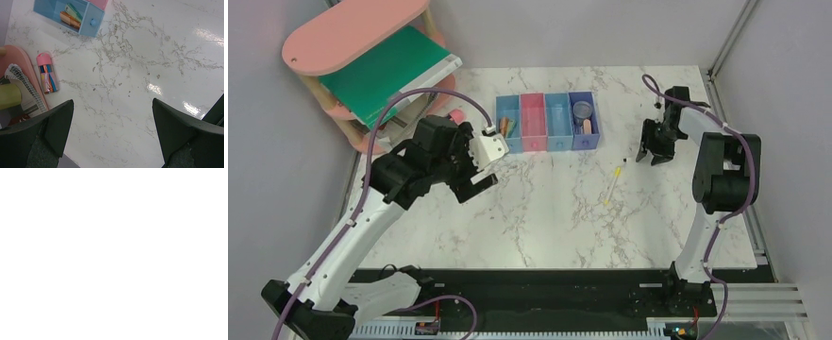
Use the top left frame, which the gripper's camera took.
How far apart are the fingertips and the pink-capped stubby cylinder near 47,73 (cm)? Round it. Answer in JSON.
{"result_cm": 35}
